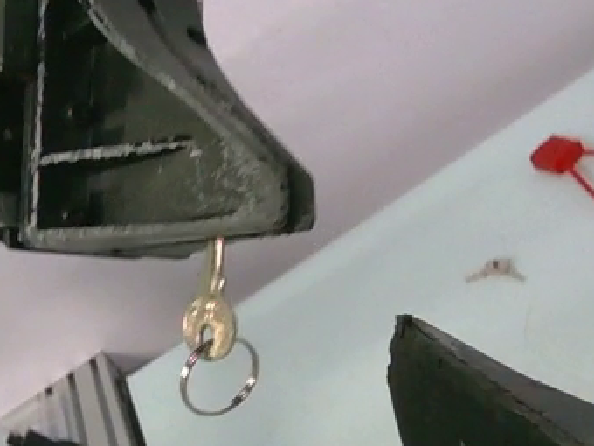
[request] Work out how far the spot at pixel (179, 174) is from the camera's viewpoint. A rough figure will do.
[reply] The scene depth at the spot at pixel (179, 174) is 182 mm.
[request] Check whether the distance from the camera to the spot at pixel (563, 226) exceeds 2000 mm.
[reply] No
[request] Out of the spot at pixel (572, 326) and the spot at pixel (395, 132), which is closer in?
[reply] Between the spot at pixel (572, 326) and the spot at pixel (395, 132), the one that comes first in depth is the spot at pixel (572, 326).
